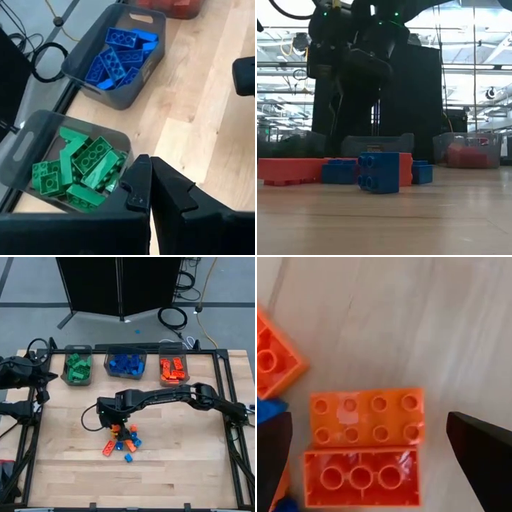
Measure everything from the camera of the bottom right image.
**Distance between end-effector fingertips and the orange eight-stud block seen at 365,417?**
The orange eight-stud block seen at 365,417 sits 20 mm from the gripper's fingertips.

